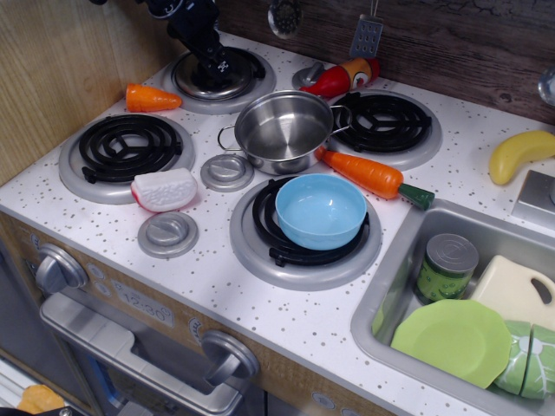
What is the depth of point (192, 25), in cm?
53.5
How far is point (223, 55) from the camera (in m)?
0.541
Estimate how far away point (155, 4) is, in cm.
49.8
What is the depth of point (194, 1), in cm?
51.6
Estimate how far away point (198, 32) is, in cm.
53.7
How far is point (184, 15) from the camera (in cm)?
52.0
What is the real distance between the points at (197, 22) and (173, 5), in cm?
4.3
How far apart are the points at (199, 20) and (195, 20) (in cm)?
0.5
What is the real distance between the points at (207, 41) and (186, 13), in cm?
3.3
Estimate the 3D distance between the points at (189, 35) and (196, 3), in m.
0.033
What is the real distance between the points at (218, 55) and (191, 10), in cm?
5.0
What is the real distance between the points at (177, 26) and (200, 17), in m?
0.027
